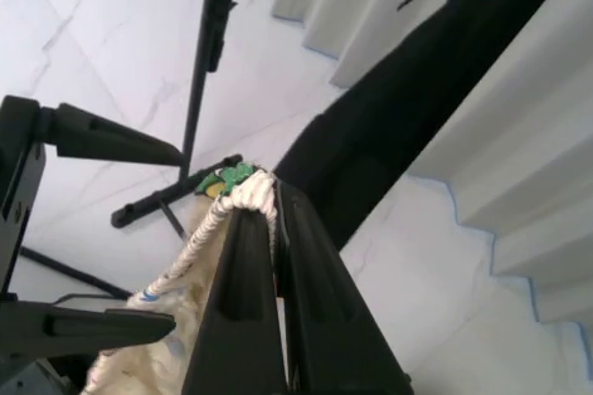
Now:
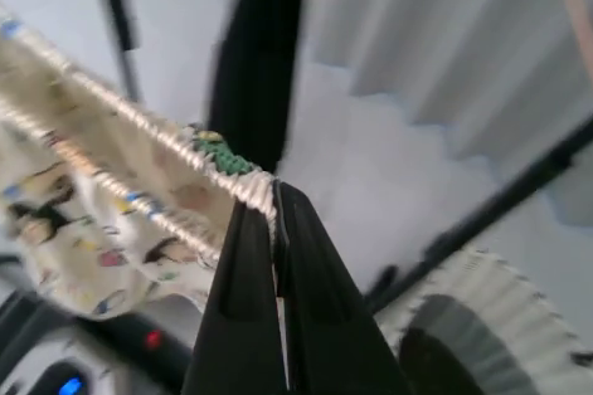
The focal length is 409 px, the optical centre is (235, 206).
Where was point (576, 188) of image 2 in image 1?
out of view
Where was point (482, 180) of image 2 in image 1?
[518, 306]
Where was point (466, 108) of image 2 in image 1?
[524, 228]
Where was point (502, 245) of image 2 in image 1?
[522, 384]
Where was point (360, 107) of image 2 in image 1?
[412, 189]
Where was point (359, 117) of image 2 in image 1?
[408, 199]
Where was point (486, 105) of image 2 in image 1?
[550, 233]
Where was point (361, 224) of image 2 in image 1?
[383, 317]
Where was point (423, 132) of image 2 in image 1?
[469, 235]
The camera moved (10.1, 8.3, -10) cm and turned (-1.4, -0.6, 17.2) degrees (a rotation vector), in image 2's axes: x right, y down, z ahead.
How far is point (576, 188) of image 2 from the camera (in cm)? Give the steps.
In image 1: out of view, so can't triangulate
Estimated depth ≈ 113.0 cm
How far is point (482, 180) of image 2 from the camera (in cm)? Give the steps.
In image 1: (518, 306)
Lens distortion: small
Corrected for the turn = (518, 306) rotated by (1.4, 0.6, -17.2) degrees = (539, 207)
Shift in x = 539 - 482 = 57 px
Pixels from centre = 539 - 235 = 304 px
Depth = (focal length × move right - pixels from centre × move ahead) / shift = (409 × 10.1 - 304 × (-10)) / 57 = (4130.9 - (-3040)) / 57 = 7170.9 / 57 = 125.8 cm
